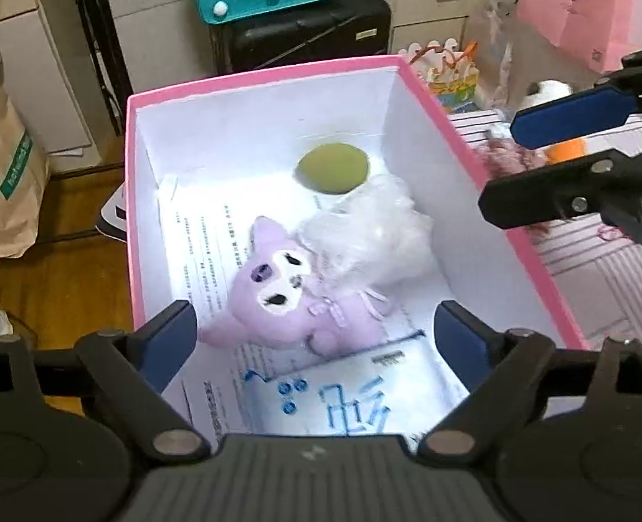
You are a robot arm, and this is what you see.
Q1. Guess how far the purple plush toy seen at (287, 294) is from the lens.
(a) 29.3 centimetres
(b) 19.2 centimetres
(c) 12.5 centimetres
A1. a

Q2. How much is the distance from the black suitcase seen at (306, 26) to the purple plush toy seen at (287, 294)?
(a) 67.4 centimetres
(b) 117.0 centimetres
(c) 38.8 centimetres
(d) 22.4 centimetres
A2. a

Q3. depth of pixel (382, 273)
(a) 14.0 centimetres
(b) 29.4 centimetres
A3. b

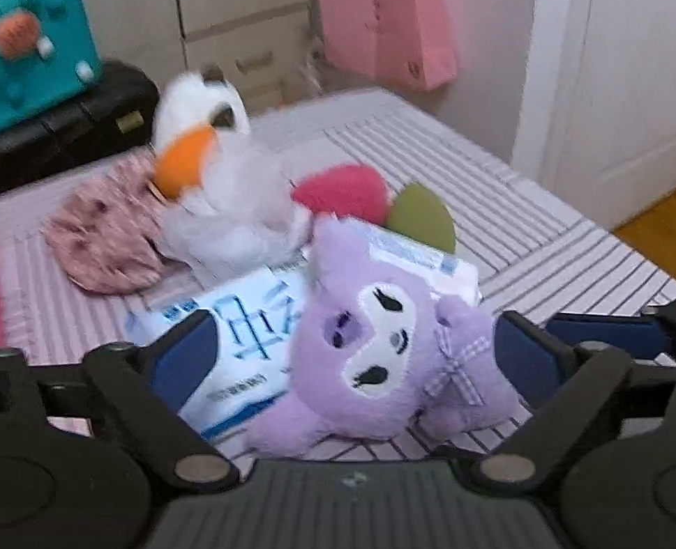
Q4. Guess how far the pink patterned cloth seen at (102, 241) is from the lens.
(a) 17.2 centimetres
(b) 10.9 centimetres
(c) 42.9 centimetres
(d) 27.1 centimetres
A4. d

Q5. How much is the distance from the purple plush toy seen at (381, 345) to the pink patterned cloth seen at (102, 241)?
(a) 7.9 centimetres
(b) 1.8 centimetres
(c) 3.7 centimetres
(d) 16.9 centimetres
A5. d

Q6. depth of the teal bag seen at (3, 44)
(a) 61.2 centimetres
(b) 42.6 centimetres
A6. a

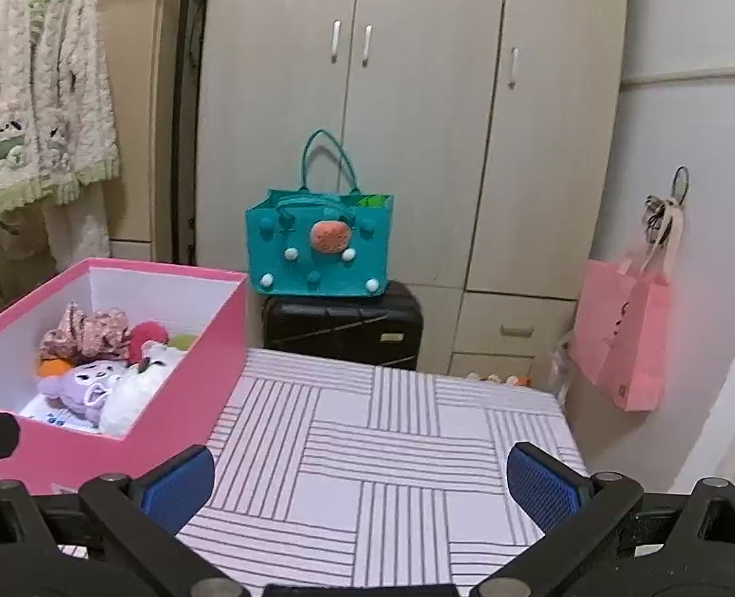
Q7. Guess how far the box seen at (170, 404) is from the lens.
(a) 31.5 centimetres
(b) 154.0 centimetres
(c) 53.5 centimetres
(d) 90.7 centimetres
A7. a

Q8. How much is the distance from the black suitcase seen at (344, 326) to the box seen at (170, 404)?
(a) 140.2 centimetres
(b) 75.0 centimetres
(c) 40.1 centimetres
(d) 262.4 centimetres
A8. b

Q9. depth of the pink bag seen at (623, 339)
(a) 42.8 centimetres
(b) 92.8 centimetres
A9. b

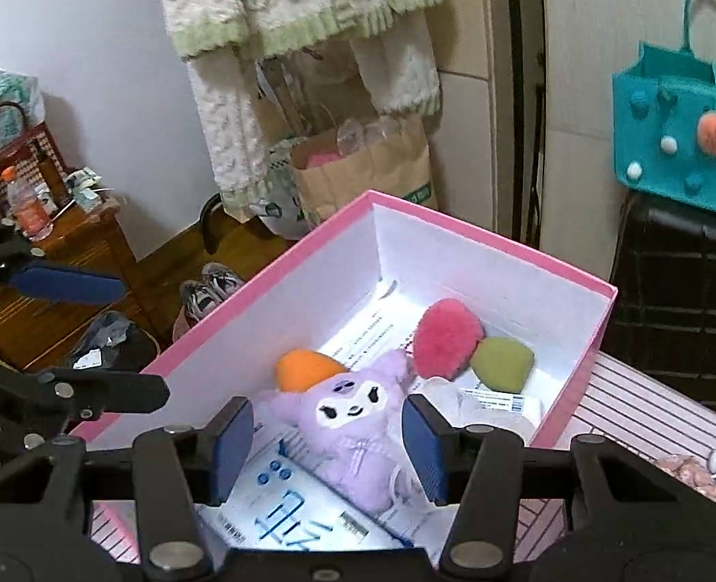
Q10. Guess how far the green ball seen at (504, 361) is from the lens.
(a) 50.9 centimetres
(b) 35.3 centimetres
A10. b

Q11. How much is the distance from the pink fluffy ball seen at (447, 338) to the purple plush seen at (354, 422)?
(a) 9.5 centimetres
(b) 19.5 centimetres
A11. a

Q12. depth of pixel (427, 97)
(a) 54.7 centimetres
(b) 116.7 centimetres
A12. b

